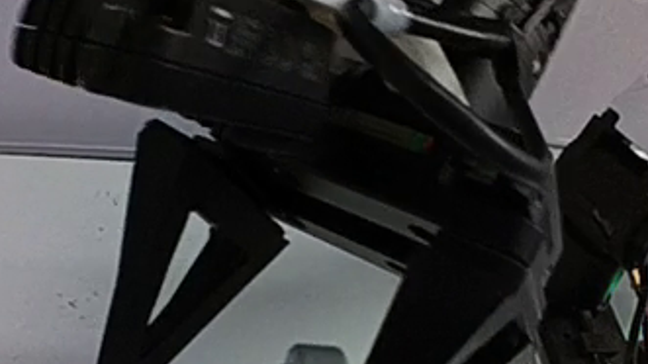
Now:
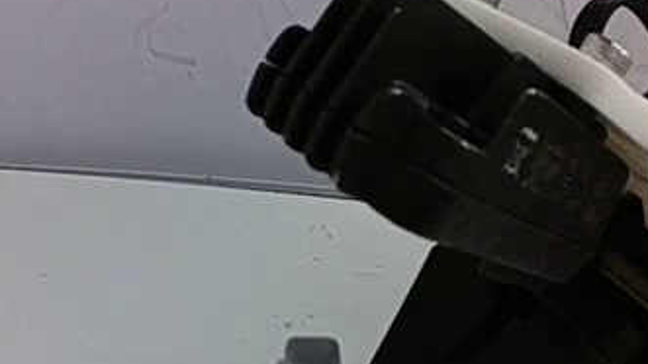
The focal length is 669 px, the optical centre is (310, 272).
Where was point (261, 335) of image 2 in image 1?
[45, 316]
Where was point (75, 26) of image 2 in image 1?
out of view
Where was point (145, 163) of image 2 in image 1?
out of view
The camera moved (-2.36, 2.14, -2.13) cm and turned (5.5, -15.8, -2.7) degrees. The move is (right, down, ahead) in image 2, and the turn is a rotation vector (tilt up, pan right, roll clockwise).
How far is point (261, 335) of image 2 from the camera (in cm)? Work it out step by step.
Match in image 1: (45, 316)
Lens distortion: too large to triangulate
Estimated depth ≈ 46.9 cm
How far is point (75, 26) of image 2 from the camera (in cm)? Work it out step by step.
Match in image 1: out of view, so can't triangulate
Estimated depth ≈ 54.6 cm
